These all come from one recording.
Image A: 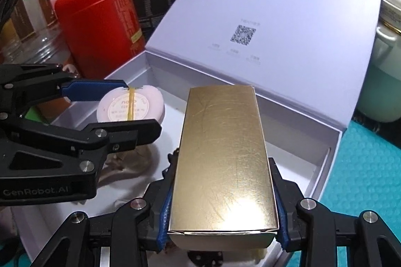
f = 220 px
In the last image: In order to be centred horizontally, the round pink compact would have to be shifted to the right.
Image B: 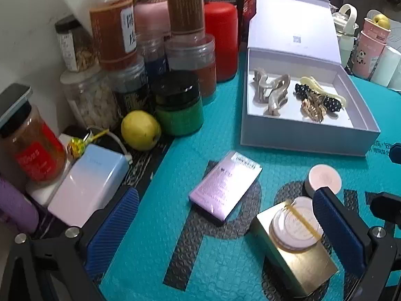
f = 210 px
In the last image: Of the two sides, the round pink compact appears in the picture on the right.
